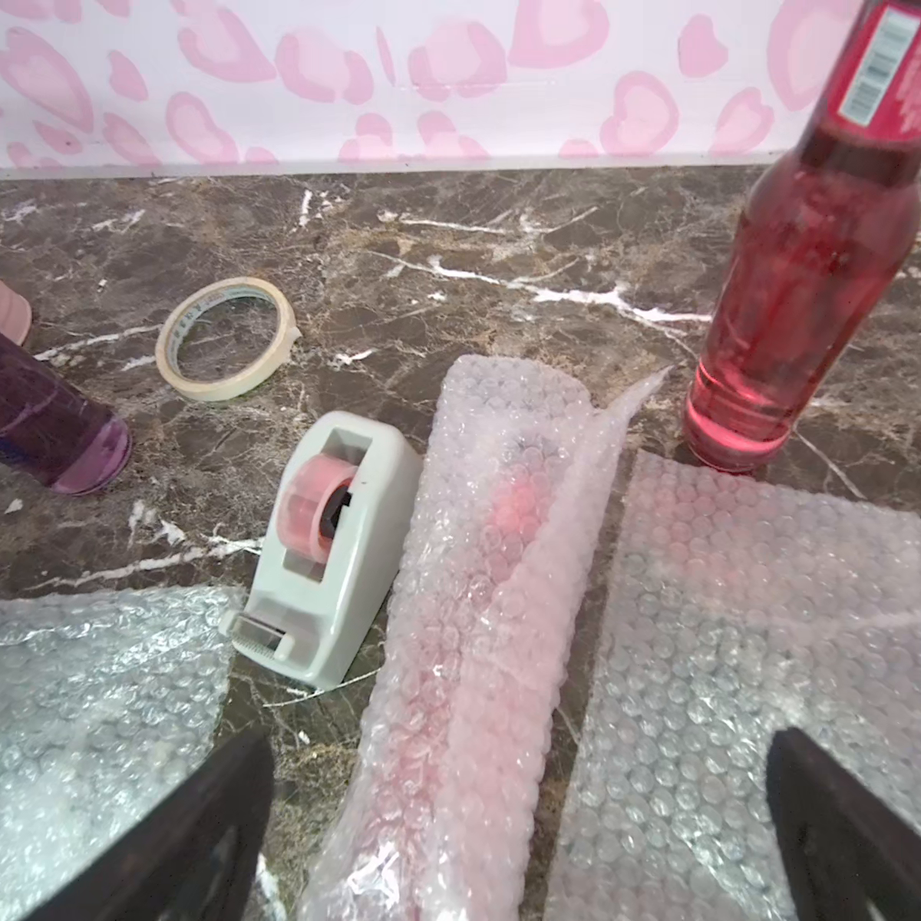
<question>Report the bottle near (830, 219)'s offset above or below the gripper's aim line in the tool frame. Answer in cm.</question>
<answer>8.0 cm up</answer>
<question>Left/right offset of the bottle near (830, 219) with respect to the end effector, in cm?</question>
<answer>9.3 cm to the right</answer>
<question>Compute the x-y correction (tool frame, no approach) needed to point the gripper at the bubble wrap roll near (425, 849). Answer in cm.</question>
<answer>2.9 cm to the left and 8.6 cm down</answer>
<question>What distance along the pointing axis separates the jaws from the bubble wrap roll near (425, 849), in cm?</question>
<answer>3.1 cm</answer>
